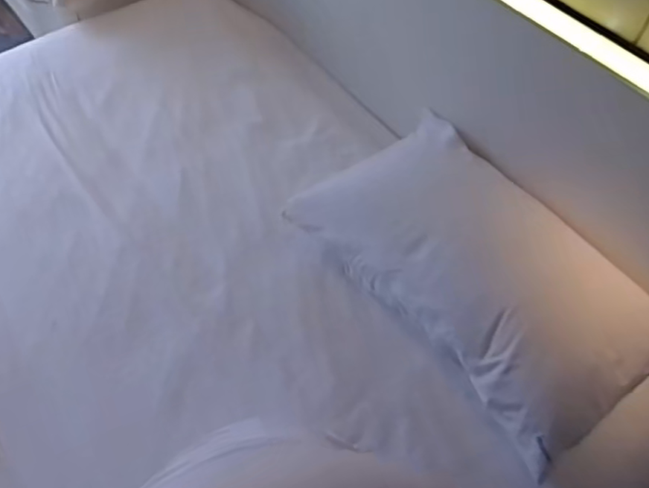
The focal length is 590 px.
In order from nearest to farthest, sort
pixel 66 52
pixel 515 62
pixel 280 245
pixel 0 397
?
pixel 0 397 → pixel 515 62 → pixel 280 245 → pixel 66 52

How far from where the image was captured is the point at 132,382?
3.713 feet

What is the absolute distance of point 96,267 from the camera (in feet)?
4.193

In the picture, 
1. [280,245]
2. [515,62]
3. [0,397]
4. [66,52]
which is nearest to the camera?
[0,397]

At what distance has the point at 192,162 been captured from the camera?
1.479 metres

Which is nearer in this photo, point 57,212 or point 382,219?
point 382,219

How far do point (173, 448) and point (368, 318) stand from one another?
17.62 inches

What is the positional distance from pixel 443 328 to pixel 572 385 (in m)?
0.254

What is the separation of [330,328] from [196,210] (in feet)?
1.443

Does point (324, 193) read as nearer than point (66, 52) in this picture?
Yes

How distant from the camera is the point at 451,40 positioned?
1.333 m

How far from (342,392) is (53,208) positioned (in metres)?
0.798

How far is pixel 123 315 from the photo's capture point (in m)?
1.210

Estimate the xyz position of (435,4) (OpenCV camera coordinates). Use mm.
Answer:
(251, -543, 1330)

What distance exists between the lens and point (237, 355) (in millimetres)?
1181

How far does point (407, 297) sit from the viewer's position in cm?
120.3

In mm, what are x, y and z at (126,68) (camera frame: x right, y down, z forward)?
(-584, -515, 1719)

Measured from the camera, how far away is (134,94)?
163.8 cm

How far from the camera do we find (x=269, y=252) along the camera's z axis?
1.328 meters

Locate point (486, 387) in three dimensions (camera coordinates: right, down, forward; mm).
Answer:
(301, 265, 1096)

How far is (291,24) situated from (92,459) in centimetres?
133.1

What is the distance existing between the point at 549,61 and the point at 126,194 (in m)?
0.974

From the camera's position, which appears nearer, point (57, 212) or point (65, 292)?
point (65, 292)
